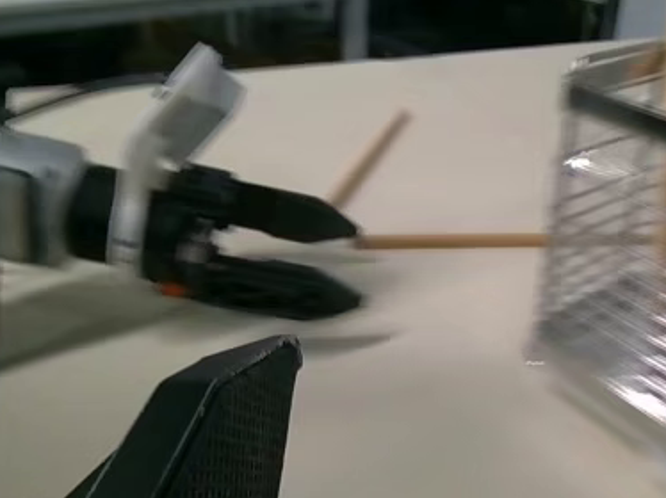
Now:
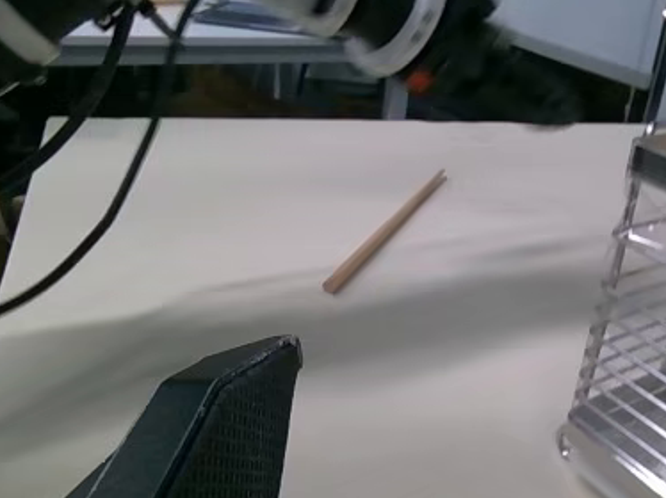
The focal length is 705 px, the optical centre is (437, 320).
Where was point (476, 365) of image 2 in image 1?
[449, 294]
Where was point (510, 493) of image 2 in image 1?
[487, 405]
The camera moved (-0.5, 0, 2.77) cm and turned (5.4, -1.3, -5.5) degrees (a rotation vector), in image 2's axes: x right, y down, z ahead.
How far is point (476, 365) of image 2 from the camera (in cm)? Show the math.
Same point in image 1: (449, 294)
Lens distortion: small
With the camera's turn undone = (449, 294) rotated by (-5.4, 1.3, 5.5) degrees = (464, 362)
Shift in x = 464 − 476 = -12 px
Pixels from centre = 464 − 437 = 27 px
Depth = (focal length × move right − pixels from centre × move ahead) ÷ shift = (705 × (-0.5) − 27 × 2.77) ÷ (-12) = (-352.5 − 74.79) ÷ (-12) = -427.29 ÷ (-12) = 35.6 cm
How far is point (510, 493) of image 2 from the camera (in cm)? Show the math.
Same point in image 1: (487, 405)
Lens distortion: small
With the camera's turn undone = (487, 405) rotated by (-5.4, 1.3, 5.5) degrees = (492, 479)
Shift in x = 492 − 510 = -18 px
Pixels from centre = 492 − 437 = 55 px
Depth = (focal length × move right − pixels from centre × move ahead) ÷ shift = (705 × (-0.5) − 55 × 2.77) ÷ (-18) = (-352.5 − 152.35) ÷ (-18) = -504.85 ÷ (-18) = 28.0 cm
